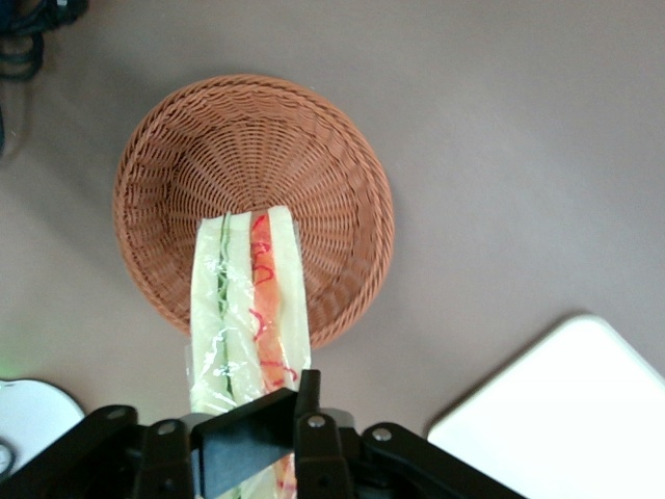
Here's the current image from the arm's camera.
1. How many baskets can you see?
There is one basket.
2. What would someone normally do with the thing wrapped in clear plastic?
Eat it
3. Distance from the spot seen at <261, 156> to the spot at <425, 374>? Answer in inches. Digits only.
12.7
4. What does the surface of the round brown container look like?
It has a woven, wicker-like texture.
